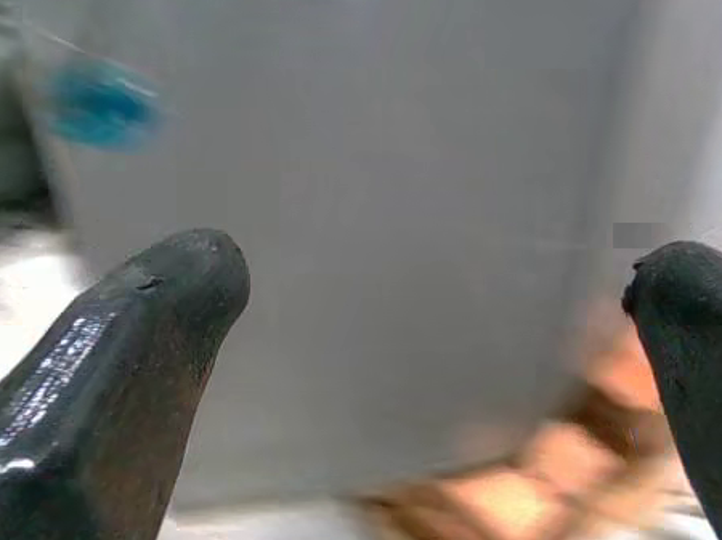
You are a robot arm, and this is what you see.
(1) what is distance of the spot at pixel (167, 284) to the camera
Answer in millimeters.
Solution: 80 millimeters
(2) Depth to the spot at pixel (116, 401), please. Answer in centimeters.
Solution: 6.5 centimeters
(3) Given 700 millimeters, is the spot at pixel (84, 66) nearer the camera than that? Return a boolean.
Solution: true
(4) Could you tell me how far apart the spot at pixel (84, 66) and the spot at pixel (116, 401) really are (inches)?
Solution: 16.7 inches
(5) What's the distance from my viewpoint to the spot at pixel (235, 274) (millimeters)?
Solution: 97 millimeters
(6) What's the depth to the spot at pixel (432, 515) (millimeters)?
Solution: 801 millimeters
